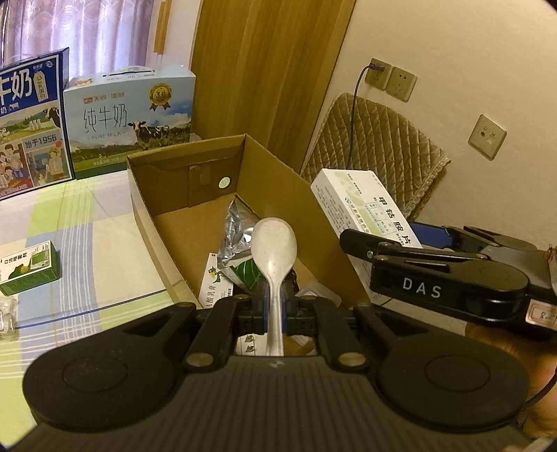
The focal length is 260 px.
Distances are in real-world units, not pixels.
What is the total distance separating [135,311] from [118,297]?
1.37 inches

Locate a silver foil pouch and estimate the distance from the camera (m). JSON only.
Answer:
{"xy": [238, 226], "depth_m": 0.375}

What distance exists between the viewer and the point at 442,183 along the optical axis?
608 mm

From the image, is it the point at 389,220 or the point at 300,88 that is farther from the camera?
the point at 300,88

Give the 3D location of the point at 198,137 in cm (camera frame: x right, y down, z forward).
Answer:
(-22.2, -23.9, 68.2)

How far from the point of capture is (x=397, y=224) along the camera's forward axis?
0.21m

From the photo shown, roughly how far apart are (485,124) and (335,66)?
0.55 metres

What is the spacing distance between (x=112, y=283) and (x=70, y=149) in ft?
1.00

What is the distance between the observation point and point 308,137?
3.155ft

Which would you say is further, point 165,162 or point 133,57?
point 133,57

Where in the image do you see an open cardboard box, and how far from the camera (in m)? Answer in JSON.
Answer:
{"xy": [181, 173], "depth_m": 0.397}

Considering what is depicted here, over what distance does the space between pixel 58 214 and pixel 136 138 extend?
0.22 meters

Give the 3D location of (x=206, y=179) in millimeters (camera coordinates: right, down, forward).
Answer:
(-125, -75, 440)

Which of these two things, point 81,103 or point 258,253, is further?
point 81,103

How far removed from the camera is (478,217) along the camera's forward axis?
0.54m

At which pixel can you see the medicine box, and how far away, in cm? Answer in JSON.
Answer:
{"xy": [358, 204], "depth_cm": 20.6}

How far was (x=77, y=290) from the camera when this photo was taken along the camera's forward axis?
0.28m

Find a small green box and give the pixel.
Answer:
[29,266]

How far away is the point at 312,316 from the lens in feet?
0.32

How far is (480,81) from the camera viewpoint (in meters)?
0.43

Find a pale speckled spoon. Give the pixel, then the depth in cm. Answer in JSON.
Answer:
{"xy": [274, 247], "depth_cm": 17.2}

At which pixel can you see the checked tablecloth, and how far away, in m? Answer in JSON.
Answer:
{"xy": [83, 223], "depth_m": 0.363}

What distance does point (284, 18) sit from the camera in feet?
1.85
